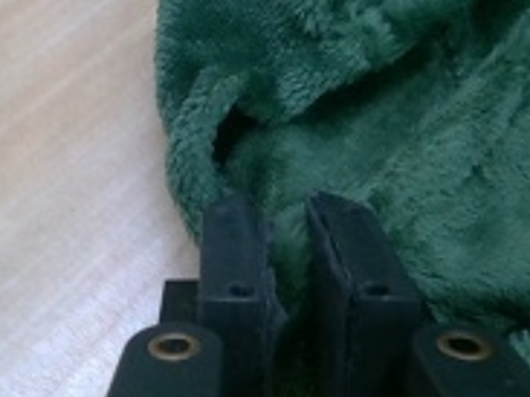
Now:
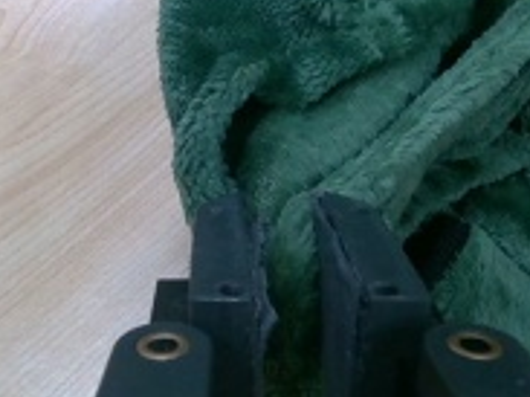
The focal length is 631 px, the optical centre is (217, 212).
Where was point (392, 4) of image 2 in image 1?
moved
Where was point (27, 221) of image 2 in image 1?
out of view
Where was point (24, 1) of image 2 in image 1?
out of view
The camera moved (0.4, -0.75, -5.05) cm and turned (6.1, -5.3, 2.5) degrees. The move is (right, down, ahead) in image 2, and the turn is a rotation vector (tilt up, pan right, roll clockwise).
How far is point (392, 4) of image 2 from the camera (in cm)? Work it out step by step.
In image 1: it moved, so can't triangulate
Depth by eye ≈ 10.2 cm
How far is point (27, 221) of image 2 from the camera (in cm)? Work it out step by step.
In image 1: out of view, so can't triangulate
Depth by eye ≈ 21.6 cm
